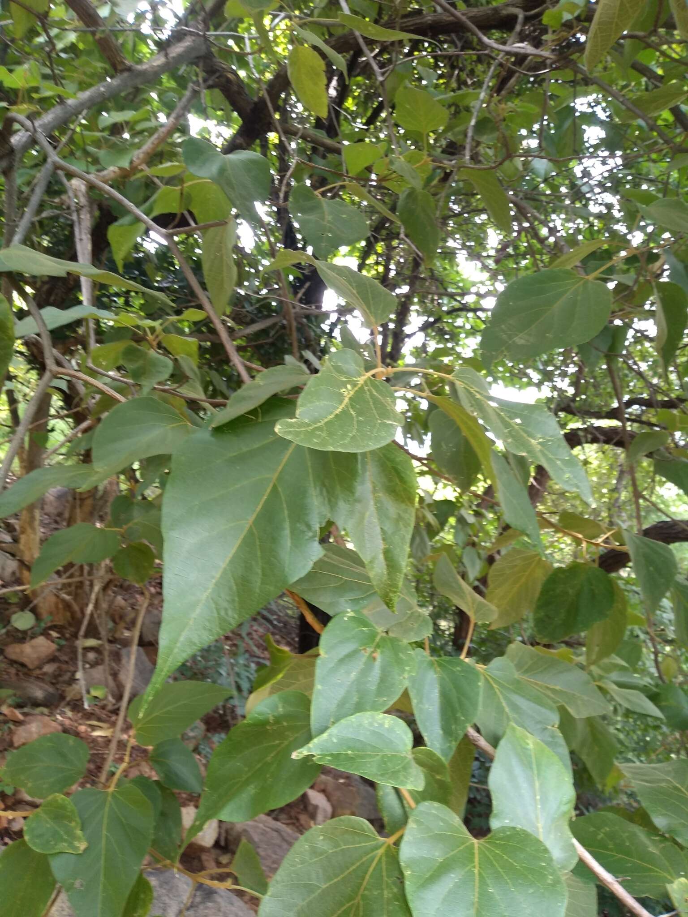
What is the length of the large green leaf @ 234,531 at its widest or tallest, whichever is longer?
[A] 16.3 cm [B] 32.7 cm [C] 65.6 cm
A
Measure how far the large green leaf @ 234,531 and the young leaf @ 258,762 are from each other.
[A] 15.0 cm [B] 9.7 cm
A
